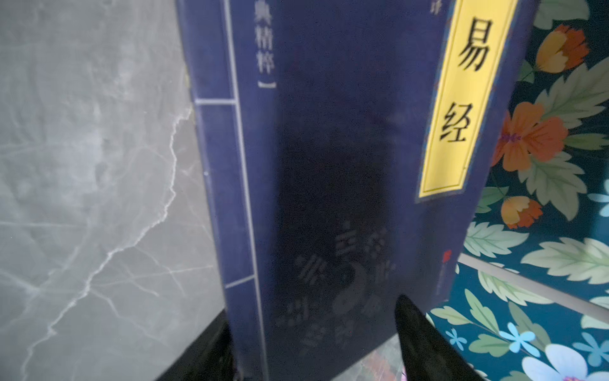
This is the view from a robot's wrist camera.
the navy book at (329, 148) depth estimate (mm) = 70
